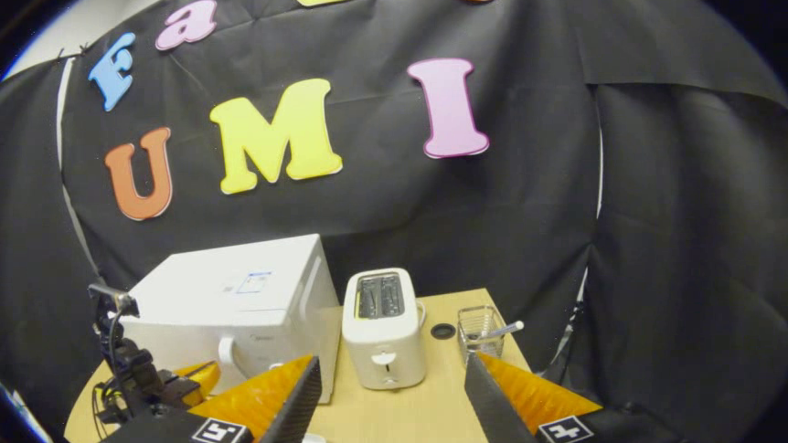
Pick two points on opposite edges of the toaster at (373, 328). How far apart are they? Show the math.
Actual size: about 12.5 cm
Opposite edges: (342, 329), (421, 328)
Size in the image = sqrt((421 - 342)^2 + (329 - 328)^2) = 79 px
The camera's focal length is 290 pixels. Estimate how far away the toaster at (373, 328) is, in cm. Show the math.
Depth = focal length * actual size / size in the image = 290 * 12.5 / 79 = 45.9 cm
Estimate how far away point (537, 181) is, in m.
0.751
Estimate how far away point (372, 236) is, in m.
0.795
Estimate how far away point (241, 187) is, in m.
0.758
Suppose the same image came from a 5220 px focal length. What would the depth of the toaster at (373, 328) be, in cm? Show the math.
Depth = focal length * actual size / size in the image = 5220 * 12.5 / 79 = 825.9 cm
